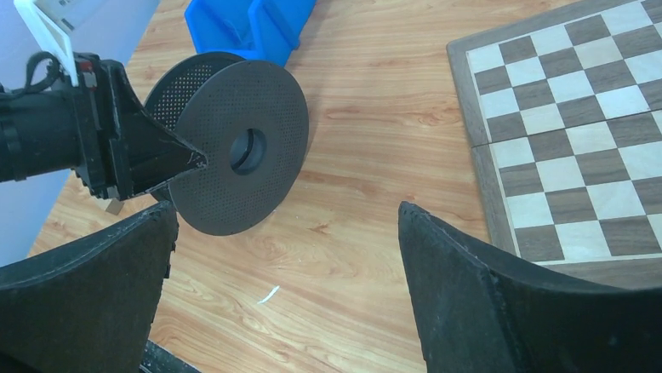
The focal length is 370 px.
How far apart are the fingertips and the chessboard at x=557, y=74?
A. 85 mm
B. 174 mm
C. 354 mm
C
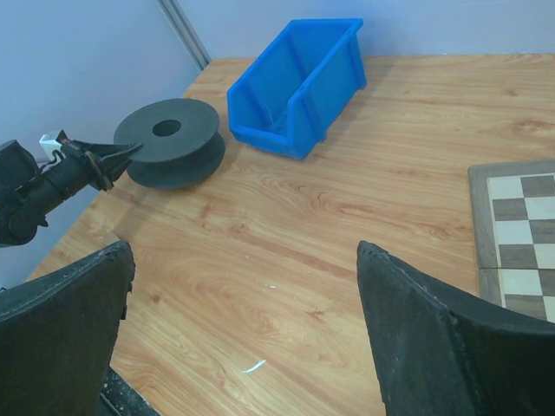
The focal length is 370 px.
How far apart are the fingertips and the blue bin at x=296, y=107?
A. 447 mm
B. 226 mm
A
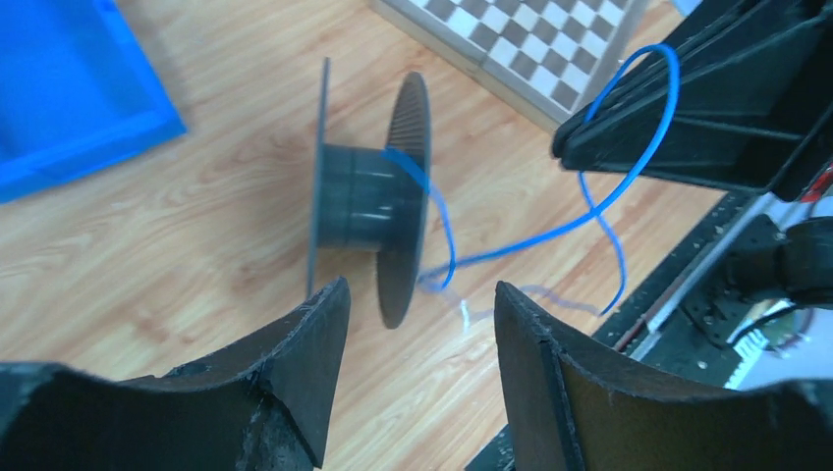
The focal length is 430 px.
How far apart are the fingertips and the spool?
A. 89 mm
B. 162 mm
C. 49 mm
B
